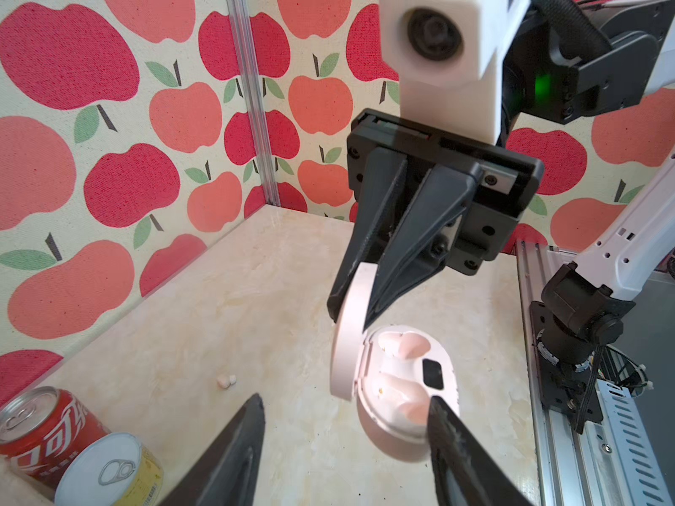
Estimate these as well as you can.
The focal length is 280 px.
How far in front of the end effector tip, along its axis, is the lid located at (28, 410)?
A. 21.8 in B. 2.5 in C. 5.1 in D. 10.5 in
C. 5.1 in
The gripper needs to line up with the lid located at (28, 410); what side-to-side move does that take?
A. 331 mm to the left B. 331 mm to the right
A. 331 mm to the left
